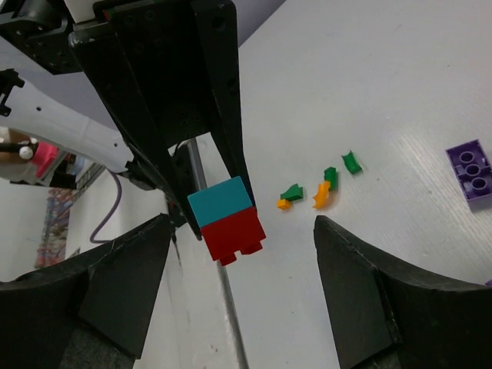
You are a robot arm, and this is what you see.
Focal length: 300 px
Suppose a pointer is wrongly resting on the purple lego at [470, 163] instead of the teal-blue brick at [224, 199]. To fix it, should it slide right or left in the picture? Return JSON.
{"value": "left"}
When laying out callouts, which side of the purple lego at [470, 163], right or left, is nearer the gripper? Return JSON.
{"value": "left"}
